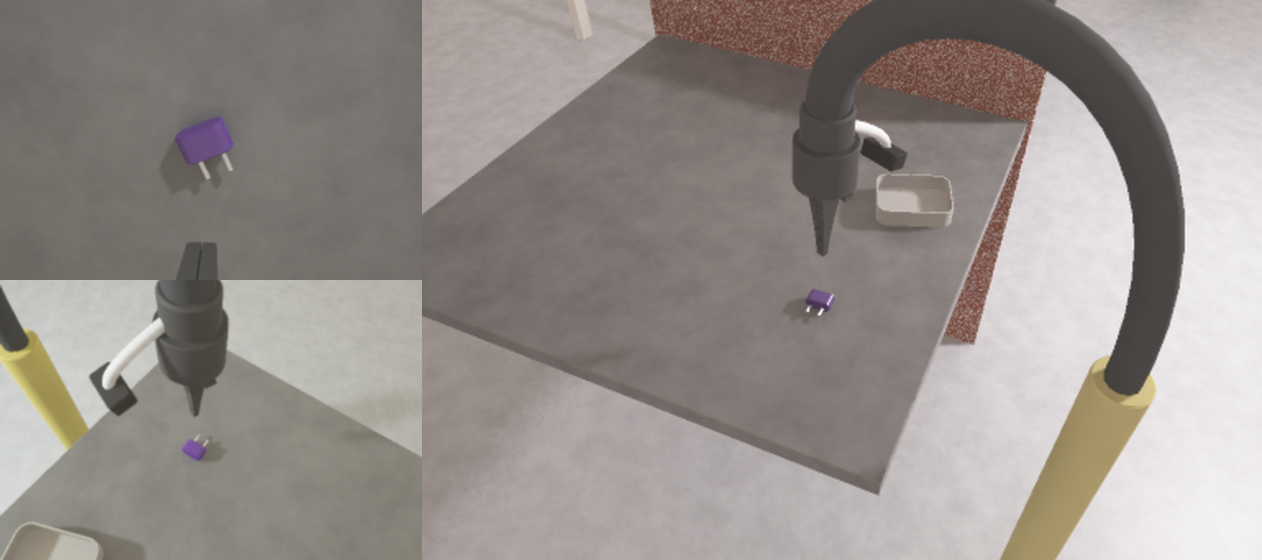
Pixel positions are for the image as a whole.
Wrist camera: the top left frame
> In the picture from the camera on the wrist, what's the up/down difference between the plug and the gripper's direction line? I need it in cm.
up by 0.9 cm
